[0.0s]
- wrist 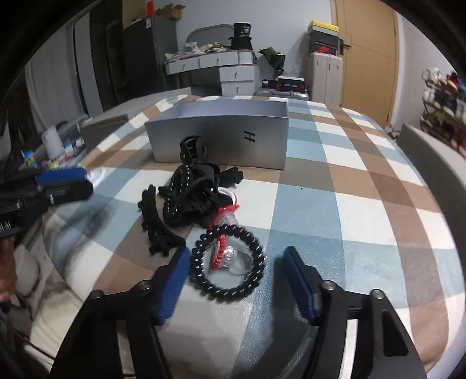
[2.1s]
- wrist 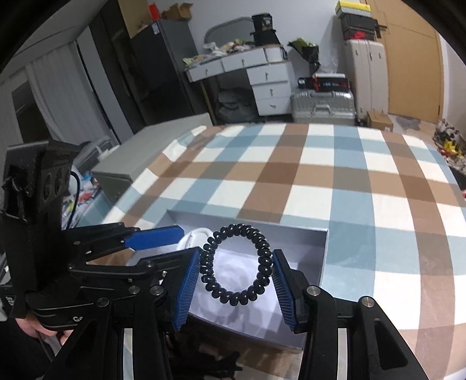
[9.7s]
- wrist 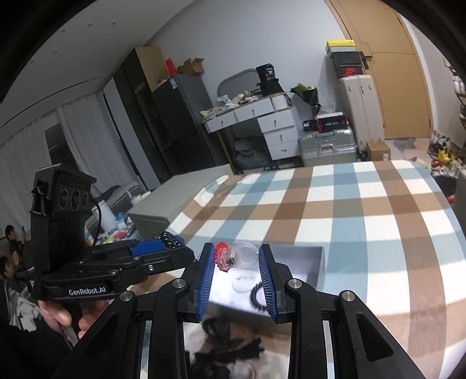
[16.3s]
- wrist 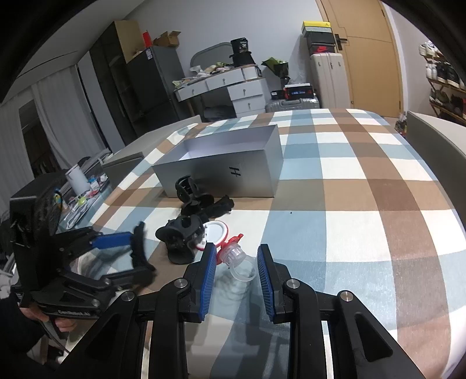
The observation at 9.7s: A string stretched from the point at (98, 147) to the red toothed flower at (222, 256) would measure 3.718 m.
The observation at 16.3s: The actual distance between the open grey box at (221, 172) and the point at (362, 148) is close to 0.254 m.
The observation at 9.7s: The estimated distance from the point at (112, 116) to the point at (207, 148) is 2.160 m.
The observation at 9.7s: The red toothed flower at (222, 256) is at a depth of 0.121 m.
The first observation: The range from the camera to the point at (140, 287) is 0.069 m.
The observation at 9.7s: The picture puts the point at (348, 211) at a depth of 0.301 m.
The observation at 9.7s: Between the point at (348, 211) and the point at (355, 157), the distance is 1.179 m.
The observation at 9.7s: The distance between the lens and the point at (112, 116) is 2.406 m.
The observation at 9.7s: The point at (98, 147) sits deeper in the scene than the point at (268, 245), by 2.418 m.
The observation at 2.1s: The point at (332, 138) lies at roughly 0.370 m from the camera.
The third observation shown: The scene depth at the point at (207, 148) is 2.013 m.
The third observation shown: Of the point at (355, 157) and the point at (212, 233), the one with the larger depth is the point at (355, 157).
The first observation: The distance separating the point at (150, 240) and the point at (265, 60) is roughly 2.138 m.
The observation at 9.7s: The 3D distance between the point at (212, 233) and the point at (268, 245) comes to 0.316 m.
